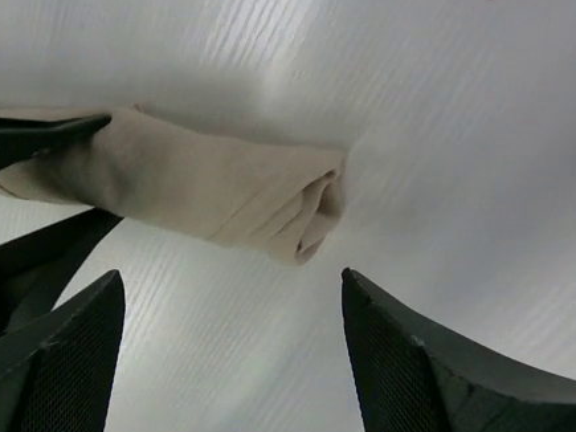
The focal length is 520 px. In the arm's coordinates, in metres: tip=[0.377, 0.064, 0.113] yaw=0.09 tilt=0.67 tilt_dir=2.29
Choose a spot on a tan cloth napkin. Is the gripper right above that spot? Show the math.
Tan cloth napkin: at (228, 191)
Going straight down, the gripper lands at: (320, 183)
Error right in the picture ≈ -0.040 m
Error up in the picture ≈ -0.006 m
Picture right, in the arm's axes = (cos(yaw), sin(yaw)) = (cos(0.09), sin(0.09)) = (0.996, 0.090)
Picture up, in the arm's axes = (-sin(yaw), cos(yaw)) = (-0.090, 0.996)
Move = error right · picture right + error up · picture up = -0.040 · (0.996, 0.090) + (-0.006) · (-0.090, 0.996) = (-0.039, -0.010) m
Target = tip + move = (0.377, 0.064) + (-0.039, -0.010) = (0.338, 0.054) m
Distance to move = √((-0.039)² + (-0.010)²) = 0.040 m
Lined up (within 0.02 m)? 0.040 ≥ 0.02, so no
